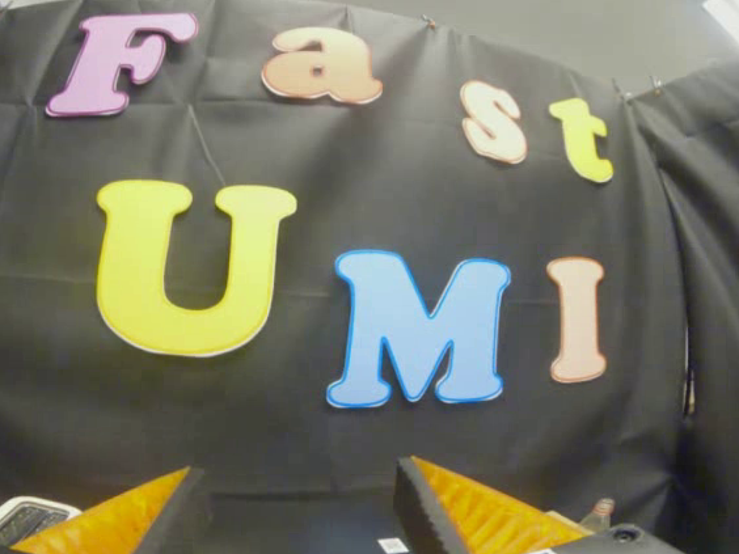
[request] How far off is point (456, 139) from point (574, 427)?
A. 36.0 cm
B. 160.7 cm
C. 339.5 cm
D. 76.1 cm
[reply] D
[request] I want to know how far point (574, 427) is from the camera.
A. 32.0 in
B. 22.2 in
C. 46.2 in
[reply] A
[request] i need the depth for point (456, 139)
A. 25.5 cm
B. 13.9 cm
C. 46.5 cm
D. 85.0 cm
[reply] D
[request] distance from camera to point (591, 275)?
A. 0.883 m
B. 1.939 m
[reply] A
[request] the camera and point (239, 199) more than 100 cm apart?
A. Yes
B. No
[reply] B
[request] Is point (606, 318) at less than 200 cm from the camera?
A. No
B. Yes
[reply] B
